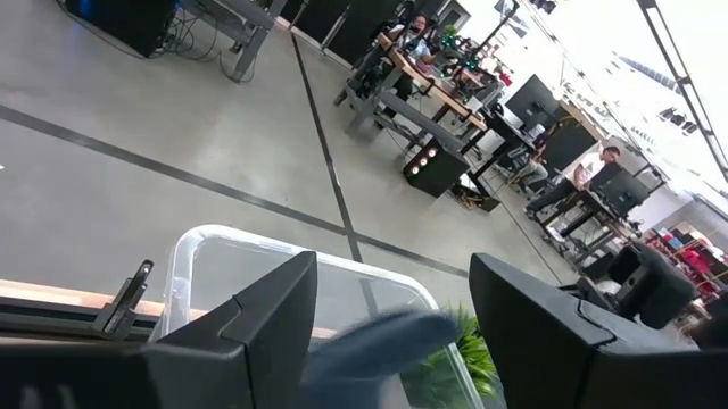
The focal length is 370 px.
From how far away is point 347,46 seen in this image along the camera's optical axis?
4.719 metres

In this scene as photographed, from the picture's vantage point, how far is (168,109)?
212.9 cm

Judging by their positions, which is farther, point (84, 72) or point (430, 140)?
point (430, 140)

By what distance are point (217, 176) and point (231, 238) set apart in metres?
1.891

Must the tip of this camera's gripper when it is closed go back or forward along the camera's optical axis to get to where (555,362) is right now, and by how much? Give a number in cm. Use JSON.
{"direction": "back", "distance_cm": 4.1}

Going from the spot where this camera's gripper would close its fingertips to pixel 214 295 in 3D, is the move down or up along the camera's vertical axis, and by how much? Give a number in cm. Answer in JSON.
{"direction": "down", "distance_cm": 5.1}

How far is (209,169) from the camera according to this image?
1999 millimetres

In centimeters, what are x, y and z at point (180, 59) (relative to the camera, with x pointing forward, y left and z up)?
(263.8, 134.4, 107.1)

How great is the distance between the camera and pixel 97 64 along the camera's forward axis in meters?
1.995

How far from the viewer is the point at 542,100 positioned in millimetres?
4504

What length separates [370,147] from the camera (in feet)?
12.928

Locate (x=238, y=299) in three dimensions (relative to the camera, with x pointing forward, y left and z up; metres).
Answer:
(0.073, 0.025, -0.018)

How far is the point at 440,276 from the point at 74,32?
2843 millimetres

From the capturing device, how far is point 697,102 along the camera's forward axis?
4.302m

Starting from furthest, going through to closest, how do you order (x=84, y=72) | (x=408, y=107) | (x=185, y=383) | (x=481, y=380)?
(x=408, y=107)
(x=84, y=72)
(x=481, y=380)
(x=185, y=383)

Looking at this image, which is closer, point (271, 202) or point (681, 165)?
point (271, 202)

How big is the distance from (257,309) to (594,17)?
225.69 inches

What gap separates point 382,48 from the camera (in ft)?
12.754

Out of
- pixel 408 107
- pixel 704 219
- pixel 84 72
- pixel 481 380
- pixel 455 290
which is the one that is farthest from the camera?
pixel 704 219

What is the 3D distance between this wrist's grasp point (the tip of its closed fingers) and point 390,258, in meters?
2.529

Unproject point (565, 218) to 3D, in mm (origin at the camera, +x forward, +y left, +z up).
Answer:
(5391, -2937, -161)

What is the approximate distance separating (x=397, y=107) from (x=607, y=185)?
327.3 cm

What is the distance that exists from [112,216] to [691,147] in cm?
616.8

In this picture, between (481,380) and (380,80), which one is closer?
(481,380)

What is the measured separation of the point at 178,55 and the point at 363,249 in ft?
6.378

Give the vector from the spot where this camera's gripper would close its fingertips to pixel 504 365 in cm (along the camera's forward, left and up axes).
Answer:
(-2.3, -2.3, -1.8)

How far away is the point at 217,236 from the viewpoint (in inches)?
10.03
